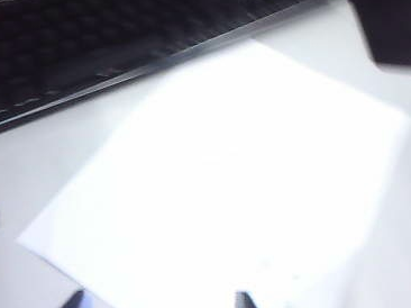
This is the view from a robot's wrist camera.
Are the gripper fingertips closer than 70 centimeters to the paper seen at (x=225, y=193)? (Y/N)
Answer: Y
